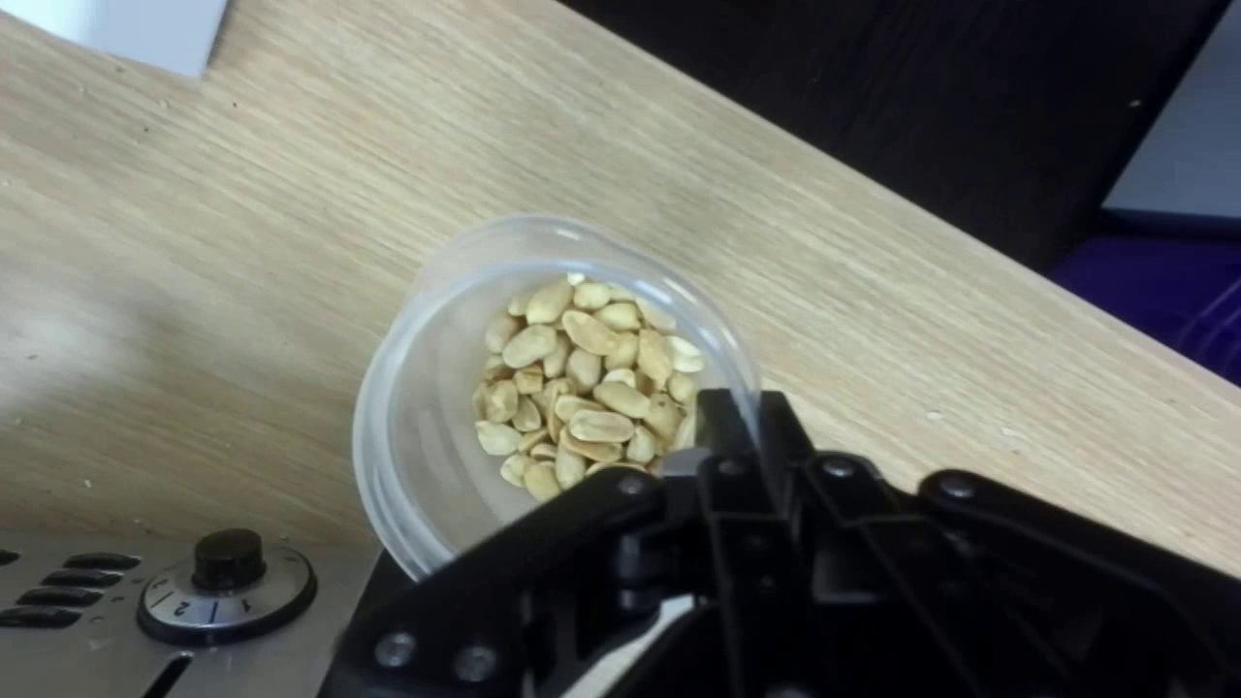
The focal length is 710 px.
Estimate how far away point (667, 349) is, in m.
0.196
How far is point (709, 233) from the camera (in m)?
0.260
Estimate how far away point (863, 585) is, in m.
0.103
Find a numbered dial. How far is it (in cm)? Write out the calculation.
Location: (191, 612)
Opposite edges: (206, 538), (239, 639)
Apparent size = √((239 - 206)² + (639 - 538)²) = 106 px
True size ≈ 3.5 cm
Depth = focal length × true size / apparent size = 710 × 3.5 / 106 = 23.4 cm
